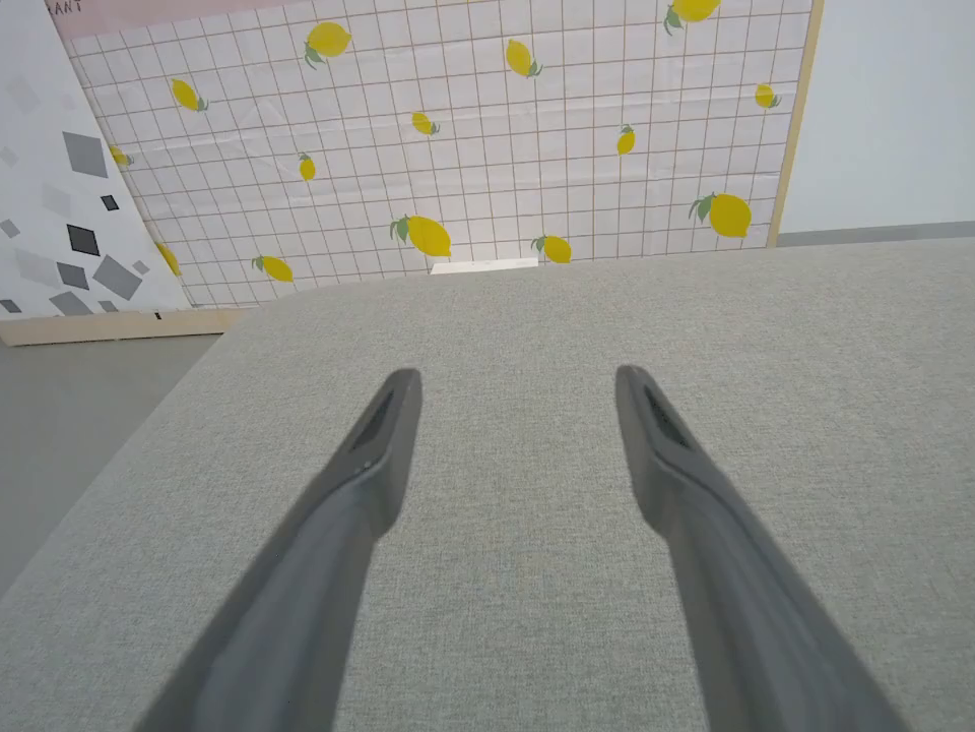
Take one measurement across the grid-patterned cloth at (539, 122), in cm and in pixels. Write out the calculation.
Actual size ≈ 123.3 cm
Edge pixels: (124, 170), (794, 94)
Size in pixels = √((794 - 124)² + (170 - 94)²) = 674 px
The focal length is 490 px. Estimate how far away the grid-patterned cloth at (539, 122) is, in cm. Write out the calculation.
Distance = focal length × actual size / size in pixels = 490 × 123.3 / 674 = 89.6 cm
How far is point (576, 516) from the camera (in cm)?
24.5
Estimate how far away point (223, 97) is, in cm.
85.5
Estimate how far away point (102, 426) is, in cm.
94.5
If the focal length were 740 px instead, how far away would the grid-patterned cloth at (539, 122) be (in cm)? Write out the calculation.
Distance = focal length × actual size / size in pixels = 740 × 123.3 / 674 = 135.4 cm
